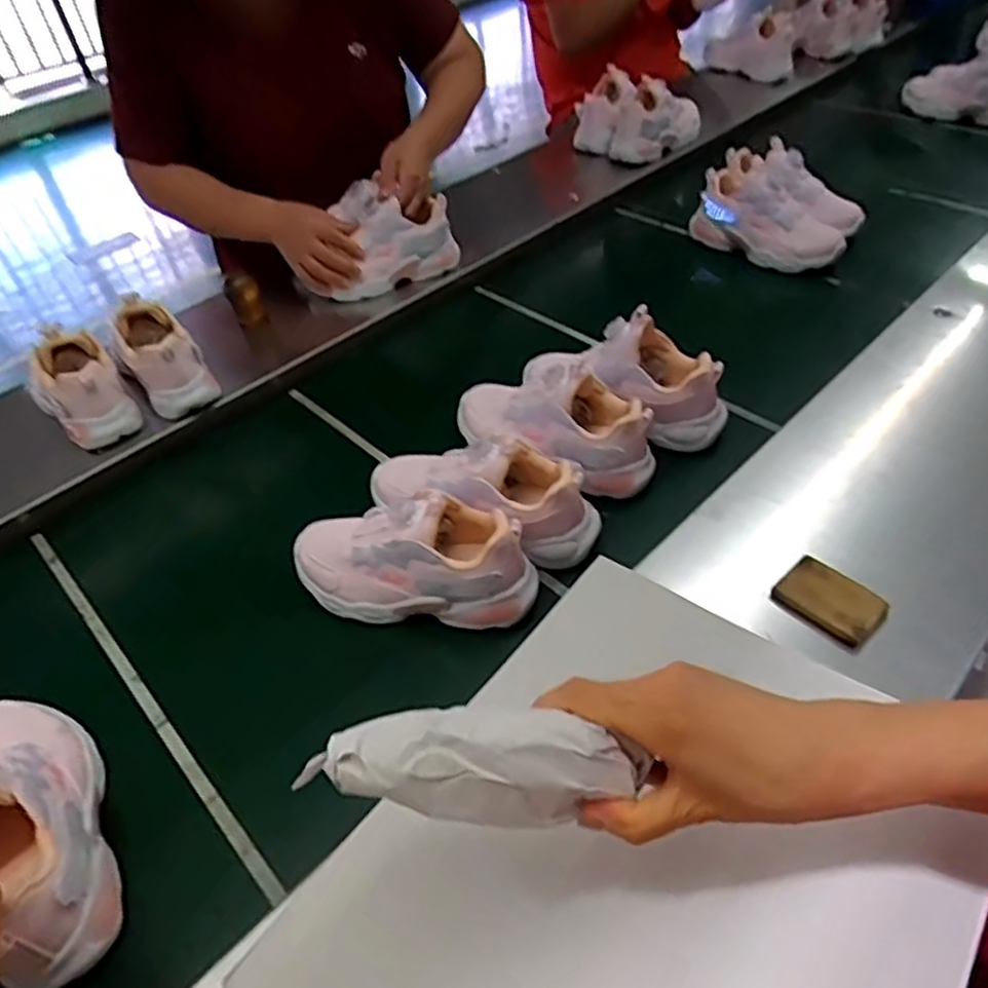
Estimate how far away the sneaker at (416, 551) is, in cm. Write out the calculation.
Edge pixels: (292, 554), (536, 570)
True size parallel to the image plane ≈ 20.9 cm
Apparent size = sqrt((536 - 292)^2 + (570 - 554)^2) = 245 px
Focal length ≈ 700 px
Distance from the camera = focal length * true size / apparent size = 700 * 20.9 / 245 = 59.7 cm
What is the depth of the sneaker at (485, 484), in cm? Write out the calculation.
Edge pixels: (380, 463), (594, 544)
True size parallel to the image plane ≈ 20.9 cm
Apparent size = sqrt((594 - 380)^2 + (544 - 463)^2) = 229 px
Distance from the camera = focal length * true size / apparent size = 700 * 20.9 / 229 = 63.9 cm
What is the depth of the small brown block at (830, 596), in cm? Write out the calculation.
Edge pixels: (786, 573), (877, 630)
True size parallel to the image plane ≈ 8.5 cm
Apparent size = sqrt((877 - 786)^2 + (630 - 573)^2) = 107 px
Distance from the camera = focal length * true size / apparent size = 700 * 8.5 / 107 = 55.6 cm
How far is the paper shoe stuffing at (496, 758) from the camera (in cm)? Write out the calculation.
Edge pixels: (309, 760), (649, 776)
True size parallel to the image plane ≈ 15.8 cm
Apparent size = sqrt((649 - 309)^2 + (776 - 760)^2) = 340 px
Distance from the camera = focal length * true size / apparent size = 700 * 15.8 / 340 = 32.5 cm
